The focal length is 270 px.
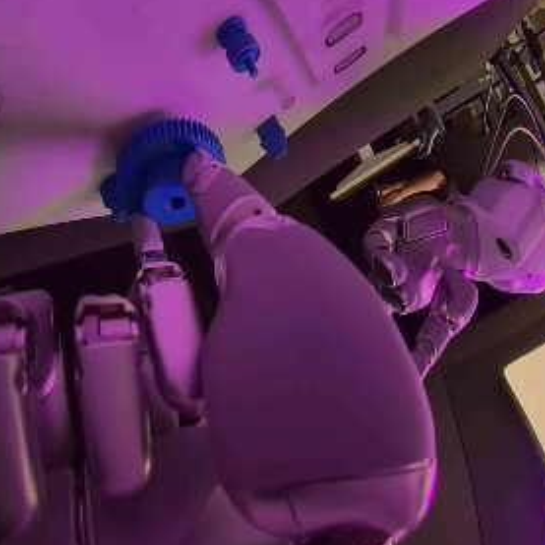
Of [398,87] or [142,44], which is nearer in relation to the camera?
[142,44]

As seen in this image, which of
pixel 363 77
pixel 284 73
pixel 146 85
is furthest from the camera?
pixel 363 77

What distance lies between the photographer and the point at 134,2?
0.058 m

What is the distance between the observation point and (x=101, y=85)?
0.255ft

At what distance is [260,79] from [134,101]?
77 millimetres

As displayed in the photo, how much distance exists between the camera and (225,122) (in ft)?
0.549

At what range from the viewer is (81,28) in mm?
53

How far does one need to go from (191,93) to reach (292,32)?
0.055 metres

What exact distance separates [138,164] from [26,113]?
53mm

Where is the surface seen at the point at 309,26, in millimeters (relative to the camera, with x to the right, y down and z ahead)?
(22, -93, 107)

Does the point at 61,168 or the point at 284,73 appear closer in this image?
the point at 61,168

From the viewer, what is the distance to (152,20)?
0.069 m

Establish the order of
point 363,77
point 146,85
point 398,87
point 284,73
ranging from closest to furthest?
point 146,85, point 284,73, point 363,77, point 398,87

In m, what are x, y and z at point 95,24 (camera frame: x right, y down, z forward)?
(-0.051, -0.063, 0.055)

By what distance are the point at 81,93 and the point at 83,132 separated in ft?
0.074

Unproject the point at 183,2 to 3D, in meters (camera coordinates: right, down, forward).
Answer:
(-0.027, -0.075, 0.070)

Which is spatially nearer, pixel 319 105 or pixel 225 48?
pixel 225 48

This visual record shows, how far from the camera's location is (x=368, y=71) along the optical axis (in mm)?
196

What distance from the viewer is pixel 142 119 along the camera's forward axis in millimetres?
112

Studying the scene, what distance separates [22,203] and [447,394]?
2.863 metres

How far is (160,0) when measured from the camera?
0.209ft

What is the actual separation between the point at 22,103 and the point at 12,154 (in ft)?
0.084

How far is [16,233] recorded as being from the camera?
0.124 meters
